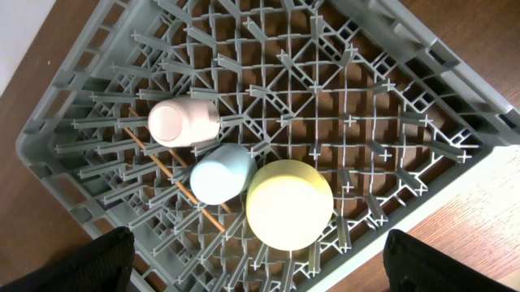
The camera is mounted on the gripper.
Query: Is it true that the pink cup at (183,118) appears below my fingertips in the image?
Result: No
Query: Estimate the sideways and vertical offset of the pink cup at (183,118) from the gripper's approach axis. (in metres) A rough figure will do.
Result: Left by 0.09 m, down by 0.03 m
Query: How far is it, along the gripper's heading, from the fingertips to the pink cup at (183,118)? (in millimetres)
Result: 230 mm
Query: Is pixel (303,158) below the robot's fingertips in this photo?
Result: No
